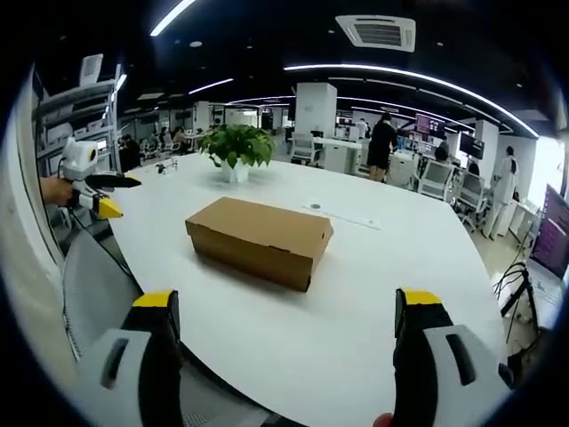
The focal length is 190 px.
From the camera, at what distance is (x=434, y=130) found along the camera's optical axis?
2236mm

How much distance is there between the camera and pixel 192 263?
1.281 ft

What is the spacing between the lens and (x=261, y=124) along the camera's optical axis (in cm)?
548.2

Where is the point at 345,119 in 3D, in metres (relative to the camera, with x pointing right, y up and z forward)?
(2.030, 3.055, 5.564)

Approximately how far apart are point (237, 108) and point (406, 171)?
535.9cm

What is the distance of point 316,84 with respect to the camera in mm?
4765

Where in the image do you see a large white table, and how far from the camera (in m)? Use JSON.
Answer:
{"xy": [356, 338], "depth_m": 0.241}

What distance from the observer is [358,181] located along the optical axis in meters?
1.019

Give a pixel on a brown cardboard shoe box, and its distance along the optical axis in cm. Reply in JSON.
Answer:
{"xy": [259, 240], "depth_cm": 33.9}

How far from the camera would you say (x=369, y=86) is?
176.64 inches

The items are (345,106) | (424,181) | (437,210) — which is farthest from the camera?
(345,106)

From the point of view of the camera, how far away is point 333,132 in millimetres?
5513

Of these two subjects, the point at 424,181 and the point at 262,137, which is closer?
the point at 262,137

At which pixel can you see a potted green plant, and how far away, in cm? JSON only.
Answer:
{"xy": [236, 151], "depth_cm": 80.1}

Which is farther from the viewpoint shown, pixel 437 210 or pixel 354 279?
pixel 437 210

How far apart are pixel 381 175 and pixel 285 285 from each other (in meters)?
2.808

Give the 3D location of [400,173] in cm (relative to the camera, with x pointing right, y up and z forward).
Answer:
(188.2, 60.9, 260.2)

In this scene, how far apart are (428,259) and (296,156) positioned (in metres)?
3.444

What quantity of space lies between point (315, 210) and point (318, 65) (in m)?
4.309

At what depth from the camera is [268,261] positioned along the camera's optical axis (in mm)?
340
